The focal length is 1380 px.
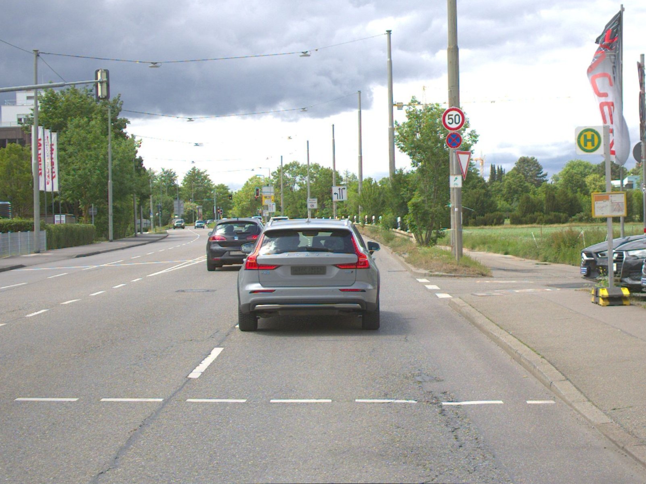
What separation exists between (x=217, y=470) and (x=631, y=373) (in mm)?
5196

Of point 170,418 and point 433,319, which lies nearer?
point 170,418

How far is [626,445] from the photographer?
9265 mm

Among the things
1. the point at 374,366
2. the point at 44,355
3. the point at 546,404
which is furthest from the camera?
the point at 44,355

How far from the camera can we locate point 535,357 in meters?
14.2

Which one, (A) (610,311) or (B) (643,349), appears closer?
(B) (643,349)

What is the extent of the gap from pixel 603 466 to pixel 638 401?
2388 millimetres

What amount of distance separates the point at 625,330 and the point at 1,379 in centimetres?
714

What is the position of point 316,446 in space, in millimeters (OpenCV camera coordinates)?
(-44, 1382, 9406)

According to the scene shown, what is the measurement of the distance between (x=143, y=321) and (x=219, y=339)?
3.14m

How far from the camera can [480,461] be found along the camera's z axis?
8.82 m

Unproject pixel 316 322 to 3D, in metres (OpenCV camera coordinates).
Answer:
(-0.08, 0.99, 17.21)

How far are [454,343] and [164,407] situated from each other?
6.36 meters

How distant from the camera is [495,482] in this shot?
8101mm

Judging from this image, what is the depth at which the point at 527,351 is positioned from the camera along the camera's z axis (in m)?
14.7

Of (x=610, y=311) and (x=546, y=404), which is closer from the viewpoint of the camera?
(x=546, y=404)

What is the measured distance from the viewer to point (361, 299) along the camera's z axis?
16.8 m

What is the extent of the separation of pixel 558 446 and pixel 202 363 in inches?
240

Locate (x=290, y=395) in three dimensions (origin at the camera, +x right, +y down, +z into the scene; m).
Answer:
(-0.28, 1.33, 12.01)

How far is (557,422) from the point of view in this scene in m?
10.6

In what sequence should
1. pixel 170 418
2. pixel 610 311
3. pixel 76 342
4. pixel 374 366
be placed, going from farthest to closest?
pixel 610 311 > pixel 76 342 > pixel 374 366 > pixel 170 418

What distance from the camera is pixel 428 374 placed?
45.0ft

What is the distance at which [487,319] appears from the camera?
19.1 meters
